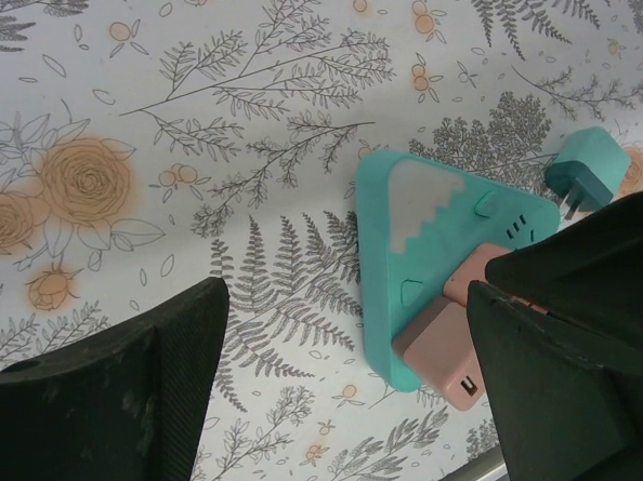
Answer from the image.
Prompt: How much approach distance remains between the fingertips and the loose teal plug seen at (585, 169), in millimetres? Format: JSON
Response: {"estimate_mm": 131}

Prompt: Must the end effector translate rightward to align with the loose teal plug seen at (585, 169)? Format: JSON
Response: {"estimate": true}

